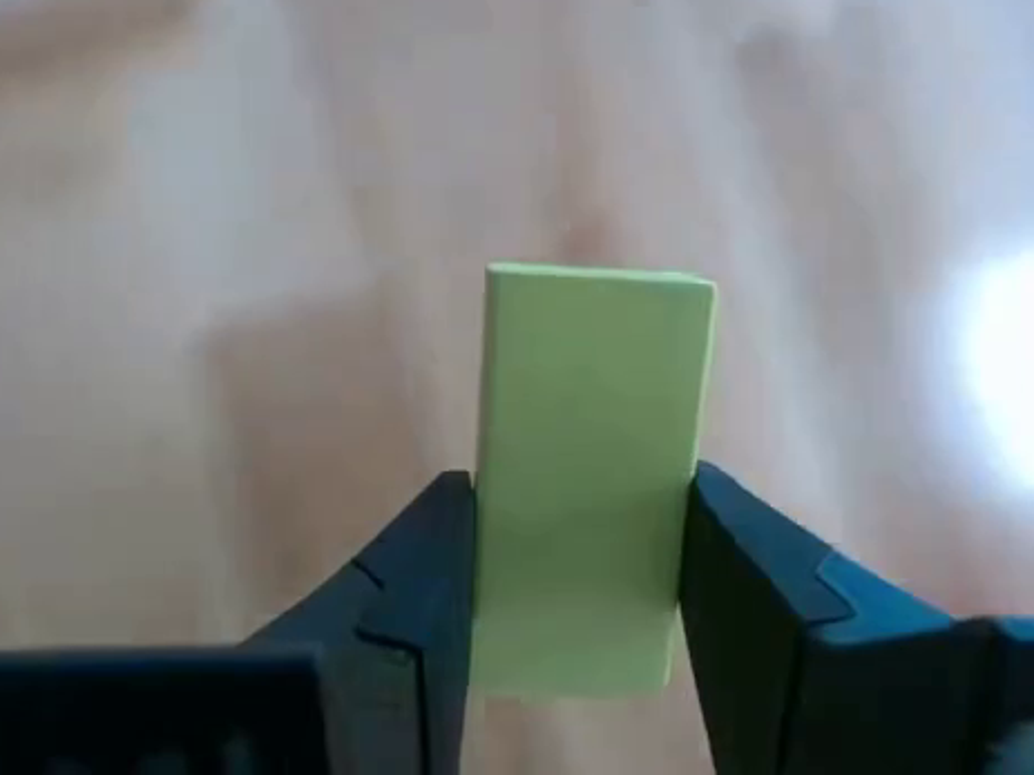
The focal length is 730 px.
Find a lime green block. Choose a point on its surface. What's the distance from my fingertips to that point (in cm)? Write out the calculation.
Where the fingertips would meet: at (571, 498), depth: about 10.9 cm
Lime green block: at (597, 331), depth: about 9.1 cm
Ahead = object depth - fingertip depth = 9.1 - 10.9 = -1.8 cm
Right of the fingertips: about 0.2 cm
Down from the fingertips: about -2.4 cm
Straight-line distance = sqrt(ahead^2 + right^2 + down^2) = sqrt((-1.8)^2 + 0.2^2 + (-2.4)^2) = 3.0 cm
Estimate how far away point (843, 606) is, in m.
0.065
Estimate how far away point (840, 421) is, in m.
0.170
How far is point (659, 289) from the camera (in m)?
0.091
